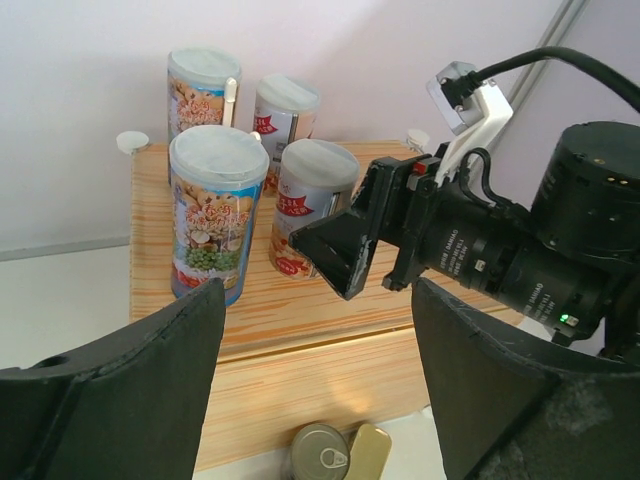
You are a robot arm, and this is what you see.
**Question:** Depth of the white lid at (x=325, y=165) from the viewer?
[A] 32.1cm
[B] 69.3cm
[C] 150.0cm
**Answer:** A

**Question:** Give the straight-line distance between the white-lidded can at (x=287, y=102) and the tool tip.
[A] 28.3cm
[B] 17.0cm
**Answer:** A

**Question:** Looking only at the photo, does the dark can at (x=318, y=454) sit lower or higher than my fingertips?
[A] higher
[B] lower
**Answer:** B

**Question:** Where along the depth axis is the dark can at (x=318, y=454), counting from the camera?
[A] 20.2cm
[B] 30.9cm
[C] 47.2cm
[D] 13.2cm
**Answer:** C

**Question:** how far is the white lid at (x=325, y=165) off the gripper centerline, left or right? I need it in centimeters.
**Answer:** 0.5cm right

